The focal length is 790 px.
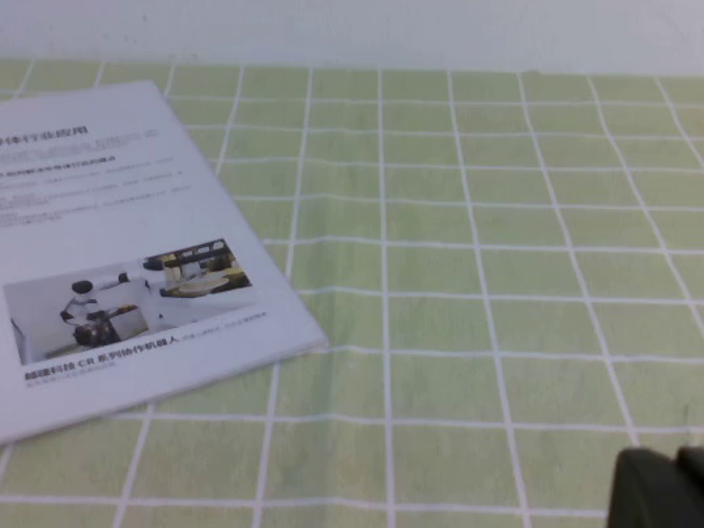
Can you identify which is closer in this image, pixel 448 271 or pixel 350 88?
pixel 448 271

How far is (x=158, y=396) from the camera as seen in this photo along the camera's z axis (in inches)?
12.76

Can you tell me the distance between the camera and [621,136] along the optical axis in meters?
0.511

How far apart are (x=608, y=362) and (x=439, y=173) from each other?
16.7 centimetres

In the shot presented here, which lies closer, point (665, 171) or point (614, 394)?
point (614, 394)

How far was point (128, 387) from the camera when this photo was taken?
0.327 metres

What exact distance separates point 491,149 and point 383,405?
0.226 m

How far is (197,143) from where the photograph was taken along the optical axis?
49.0cm

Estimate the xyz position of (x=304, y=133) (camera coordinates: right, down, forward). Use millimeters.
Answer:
(-30, -82, 504)

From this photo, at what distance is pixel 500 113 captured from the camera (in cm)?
53.2

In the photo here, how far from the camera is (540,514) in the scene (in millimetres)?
287

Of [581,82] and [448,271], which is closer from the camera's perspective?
[448,271]

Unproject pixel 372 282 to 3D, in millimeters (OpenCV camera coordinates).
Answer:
(10, 9, 388)

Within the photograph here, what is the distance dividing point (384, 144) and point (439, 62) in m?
0.120

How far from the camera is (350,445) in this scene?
0.309 meters

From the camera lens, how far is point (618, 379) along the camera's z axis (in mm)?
342

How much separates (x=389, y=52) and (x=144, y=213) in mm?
241

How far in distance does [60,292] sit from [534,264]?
0.761ft

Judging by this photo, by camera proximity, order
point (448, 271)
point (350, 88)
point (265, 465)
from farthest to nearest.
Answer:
point (350, 88) > point (448, 271) > point (265, 465)

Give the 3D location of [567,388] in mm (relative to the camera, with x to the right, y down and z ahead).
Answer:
(92, 53, 337)

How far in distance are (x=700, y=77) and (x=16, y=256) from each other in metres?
0.474

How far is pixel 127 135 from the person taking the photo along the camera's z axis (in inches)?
19.38

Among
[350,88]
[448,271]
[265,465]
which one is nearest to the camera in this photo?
[265,465]
